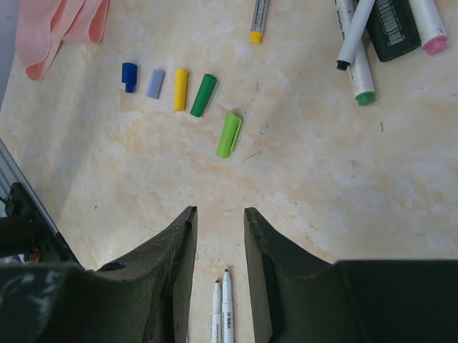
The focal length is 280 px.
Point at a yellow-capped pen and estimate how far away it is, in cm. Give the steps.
Pixel: (182, 73)
Edge pixels: (179, 110), (182, 69)
Size in the image = √((182 - 179)² + (110 - 69)²) = 41 px
True size ≈ 4.1 cm
Depth = focal length × true size / size in the image = 280 × 4.1 / 41 = 28.0 cm
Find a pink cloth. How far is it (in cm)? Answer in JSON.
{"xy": [46, 21], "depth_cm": 41.8}
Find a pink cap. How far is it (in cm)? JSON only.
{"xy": [436, 46], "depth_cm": 17.2}
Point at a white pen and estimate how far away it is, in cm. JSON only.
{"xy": [227, 316], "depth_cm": 26.0}
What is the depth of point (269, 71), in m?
0.24
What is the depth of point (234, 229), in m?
0.26
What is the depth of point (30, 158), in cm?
48.1
